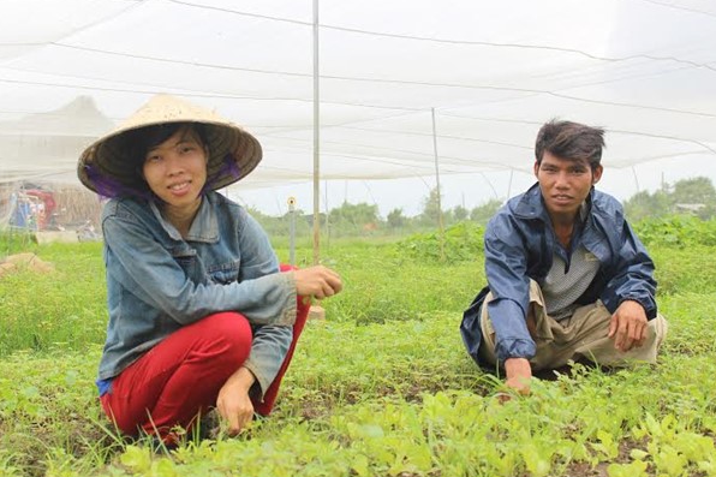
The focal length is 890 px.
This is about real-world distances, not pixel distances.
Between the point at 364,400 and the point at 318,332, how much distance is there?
135cm

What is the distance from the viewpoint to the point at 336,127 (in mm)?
13155

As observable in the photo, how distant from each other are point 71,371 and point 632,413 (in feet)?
6.90

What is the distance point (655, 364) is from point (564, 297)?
1.43 ft

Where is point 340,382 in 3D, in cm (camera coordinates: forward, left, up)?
(349, 7, -56)

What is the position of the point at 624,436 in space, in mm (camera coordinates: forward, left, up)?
(2419, -721, -537)

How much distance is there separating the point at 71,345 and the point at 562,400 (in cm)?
355

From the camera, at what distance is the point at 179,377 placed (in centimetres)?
274

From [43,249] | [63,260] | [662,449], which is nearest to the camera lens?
[662,449]

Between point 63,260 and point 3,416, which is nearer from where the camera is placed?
point 3,416

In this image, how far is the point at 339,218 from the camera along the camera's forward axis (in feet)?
68.2

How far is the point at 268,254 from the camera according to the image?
3.12m

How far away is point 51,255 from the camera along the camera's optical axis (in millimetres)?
12471

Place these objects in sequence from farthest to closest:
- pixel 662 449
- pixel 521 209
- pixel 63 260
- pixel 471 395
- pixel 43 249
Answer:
pixel 43 249 → pixel 63 260 → pixel 521 209 → pixel 471 395 → pixel 662 449

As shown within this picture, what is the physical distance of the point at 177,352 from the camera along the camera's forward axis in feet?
9.05

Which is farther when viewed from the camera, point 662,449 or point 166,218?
point 166,218

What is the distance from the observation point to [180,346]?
2.76m

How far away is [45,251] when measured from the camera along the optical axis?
45.2 feet

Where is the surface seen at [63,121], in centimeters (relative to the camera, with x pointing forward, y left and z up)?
(1113, 368, 145)

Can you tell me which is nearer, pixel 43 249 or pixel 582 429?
pixel 582 429

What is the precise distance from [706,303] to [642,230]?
7572 millimetres

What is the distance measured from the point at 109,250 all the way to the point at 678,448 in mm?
1804

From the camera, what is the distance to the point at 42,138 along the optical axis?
11.9 meters
